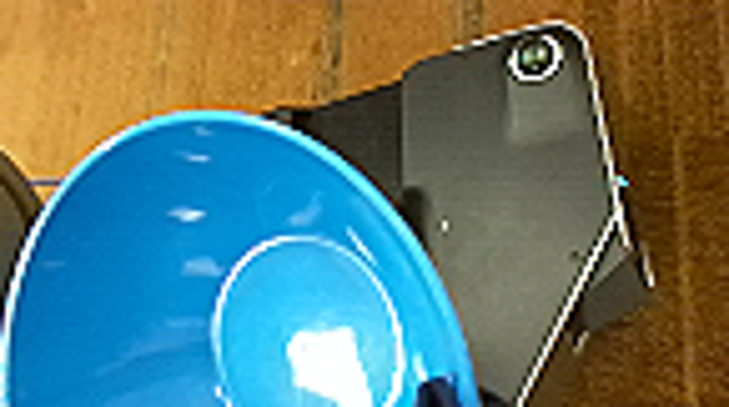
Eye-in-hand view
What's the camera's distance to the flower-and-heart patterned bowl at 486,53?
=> Not found.
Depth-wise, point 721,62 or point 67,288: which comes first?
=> Point 67,288.
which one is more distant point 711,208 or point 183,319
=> Point 711,208.
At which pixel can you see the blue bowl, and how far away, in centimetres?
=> 228,298, 20.1cm
